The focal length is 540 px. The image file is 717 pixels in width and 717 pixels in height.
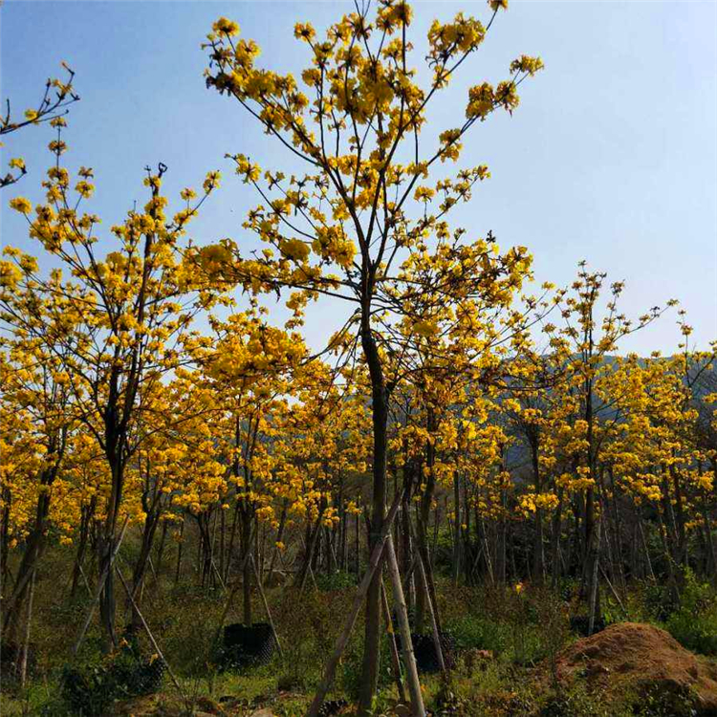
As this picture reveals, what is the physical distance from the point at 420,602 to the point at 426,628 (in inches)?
19.5

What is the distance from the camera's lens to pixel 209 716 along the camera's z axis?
5184 millimetres

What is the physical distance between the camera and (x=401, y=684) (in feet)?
15.1

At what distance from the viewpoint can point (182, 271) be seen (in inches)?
204

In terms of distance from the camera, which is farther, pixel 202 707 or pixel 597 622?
pixel 597 622

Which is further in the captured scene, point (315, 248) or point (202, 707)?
point (202, 707)

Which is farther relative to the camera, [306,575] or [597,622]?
[306,575]

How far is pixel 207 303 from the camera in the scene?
5953 millimetres

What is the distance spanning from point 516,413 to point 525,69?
26.6 feet

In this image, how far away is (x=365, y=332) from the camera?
401 centimetres

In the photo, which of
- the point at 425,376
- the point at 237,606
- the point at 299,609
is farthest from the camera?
the point at 237,606

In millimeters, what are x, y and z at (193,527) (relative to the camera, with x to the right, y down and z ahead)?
(-8657, 8858, 28188)

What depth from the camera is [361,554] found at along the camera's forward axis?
27.4 m

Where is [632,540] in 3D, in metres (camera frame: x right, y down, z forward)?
(10.83, 7.20, 21.23)

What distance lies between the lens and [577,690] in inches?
197

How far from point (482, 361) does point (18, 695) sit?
681cm

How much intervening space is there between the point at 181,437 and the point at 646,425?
7777mm

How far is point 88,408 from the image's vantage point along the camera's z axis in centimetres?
596

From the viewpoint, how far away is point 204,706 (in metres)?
5.54

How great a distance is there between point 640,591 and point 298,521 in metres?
13.2

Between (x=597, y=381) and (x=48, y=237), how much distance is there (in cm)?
878

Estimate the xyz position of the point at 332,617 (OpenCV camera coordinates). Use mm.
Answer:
(-424, 4173, 8664)

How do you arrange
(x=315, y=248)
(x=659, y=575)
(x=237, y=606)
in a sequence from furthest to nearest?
(x=659, y=575) → (x=237, y=606) → (x=315, y=248)
